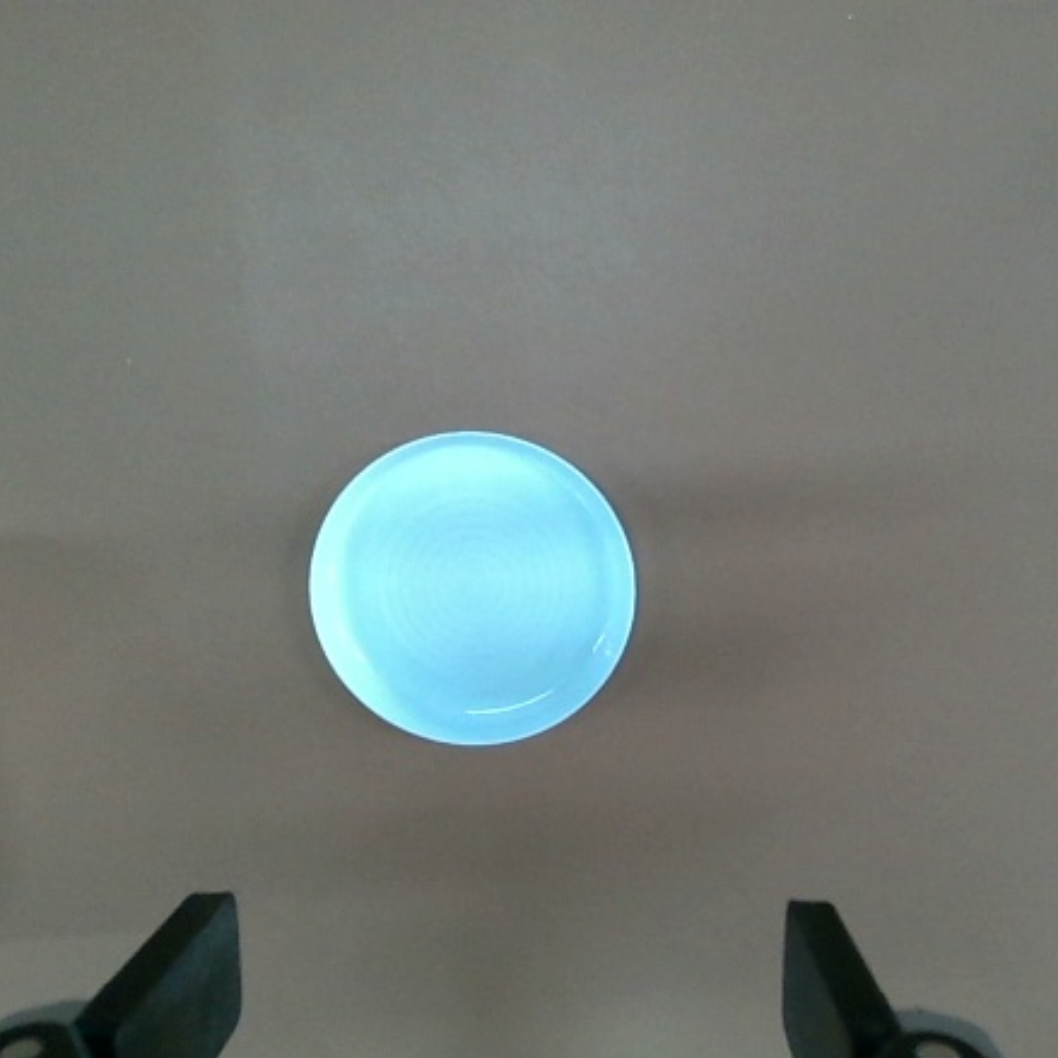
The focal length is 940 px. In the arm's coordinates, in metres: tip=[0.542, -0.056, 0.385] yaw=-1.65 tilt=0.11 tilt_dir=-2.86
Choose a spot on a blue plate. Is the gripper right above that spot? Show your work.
Blue plate: pixel (471, 577)
Going straight down, the gripper lands at: (530, 541)
Error right in the picture ≈ -0.034 m
Error up in the picture ≈ -0.021 m
Picture right, in the arm's axes = (cos(yaw), sin(yaw)) = (cos(-1.65), sin(-1.65)) = (-0.079, -0.997)
Picture up, in the arm's axes = (-sin(yaw), cos(yaw)) = (0.997, -0.079)
Move = error right · picture right + error up · picture up = -0.034 · (-0.079, -0.997) + (-0.021) · (0.997, -0.079) = (-0.018, 0.036) m
Target = tip + move = (0.542, -0.056) + (-0.018, 0.036) = (0.524, -0.020) m
Distance to move = √((-0.018)² + 0.036²) = 0.040 m
Lined up (within 0.02 m)? 0.040 ≥ 0.02, so no
